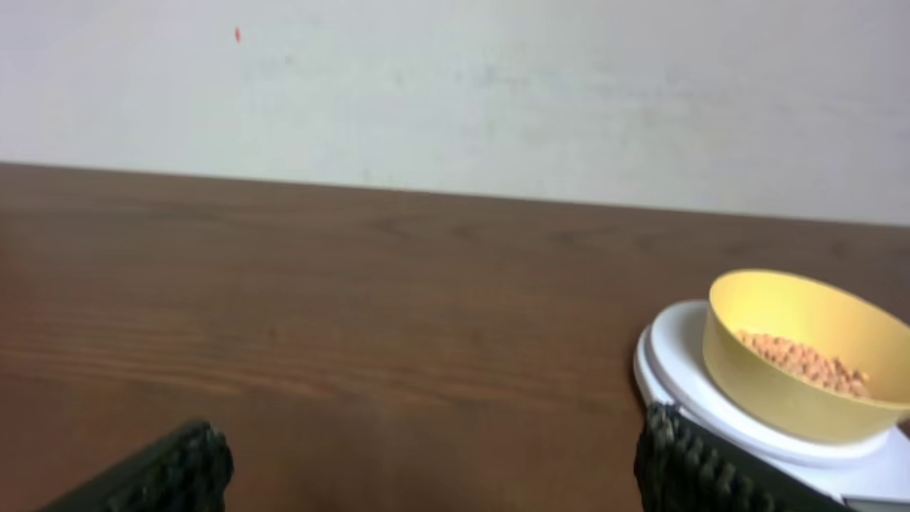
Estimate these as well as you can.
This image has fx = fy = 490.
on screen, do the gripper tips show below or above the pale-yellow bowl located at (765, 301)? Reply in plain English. In the photo, the gripper tips are below the pale-yellow bowl located at (765, 301).
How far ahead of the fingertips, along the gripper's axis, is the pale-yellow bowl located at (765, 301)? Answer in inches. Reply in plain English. Looking down the gripper's axis, the fingertips are behind the pale-yellow bowl located at (765, 301) by 8.6 in.
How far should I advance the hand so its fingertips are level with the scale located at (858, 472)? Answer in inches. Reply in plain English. Along the gripper's pointing direction, the scale located at (858, 472) lies ahead of the fingertips by 4.8 in.
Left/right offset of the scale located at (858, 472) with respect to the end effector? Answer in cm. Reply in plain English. To be in line with the scale located at (858, 472), the fingertips should slide 23.6 cm right.
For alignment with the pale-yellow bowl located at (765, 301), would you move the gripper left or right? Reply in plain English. Aligning the TCP with the pale-yellow bowl located at (765, 301) requires a shift to the right.
